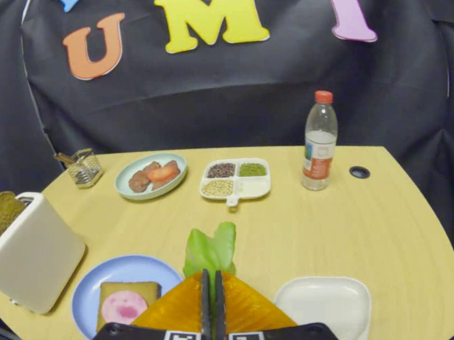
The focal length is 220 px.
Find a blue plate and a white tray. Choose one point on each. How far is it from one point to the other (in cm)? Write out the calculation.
Blue plate: pixel (135, 268), depth ≈ 32.0 cm
White tray: pixel (251, 186), depth ≈ 47.7 cm
Gap in the image plane ≈ 25.9 cm
Depth gap = 47.7 - 32.0 = 15.7 cm
Distance = sqrt(gap in the image plane^2 + depth gap^2) = sqrt(25.9^2 + 15.7^2) = 30.3 cm
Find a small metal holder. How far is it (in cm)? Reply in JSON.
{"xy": [84, 167], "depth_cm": 56.2}
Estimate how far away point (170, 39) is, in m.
0.601
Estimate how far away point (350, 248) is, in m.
0.302
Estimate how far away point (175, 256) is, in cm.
35.2
